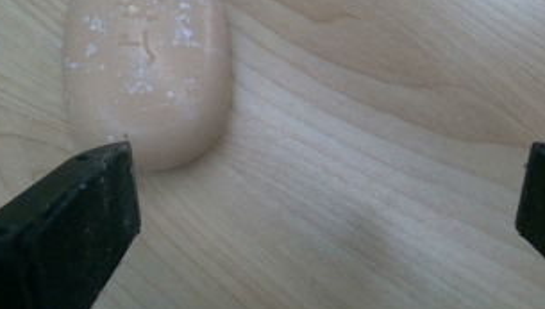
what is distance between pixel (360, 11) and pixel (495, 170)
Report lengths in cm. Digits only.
8.8
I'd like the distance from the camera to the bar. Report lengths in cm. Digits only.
13.1
